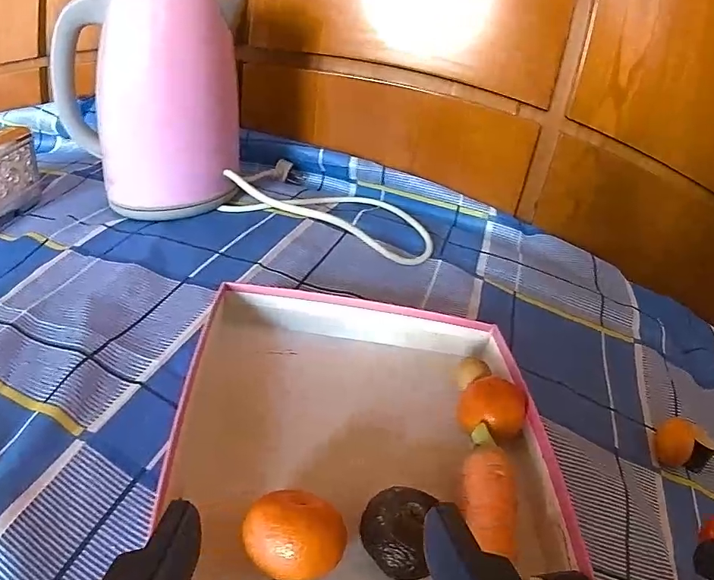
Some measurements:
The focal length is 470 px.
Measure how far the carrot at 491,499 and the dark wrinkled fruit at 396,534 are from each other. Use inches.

Around 2 inches.

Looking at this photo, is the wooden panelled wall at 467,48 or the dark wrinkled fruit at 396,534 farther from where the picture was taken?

The wooden panelled wall, it's more distant.

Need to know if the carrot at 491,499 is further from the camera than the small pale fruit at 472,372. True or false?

false

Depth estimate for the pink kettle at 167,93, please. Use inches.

About 15 inches from the camera.

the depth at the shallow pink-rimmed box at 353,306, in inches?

12 inches from the camera.

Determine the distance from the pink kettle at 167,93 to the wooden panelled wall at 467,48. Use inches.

Around 13 inches.

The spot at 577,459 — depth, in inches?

The spot at 577,459 sits about 10 inches away.

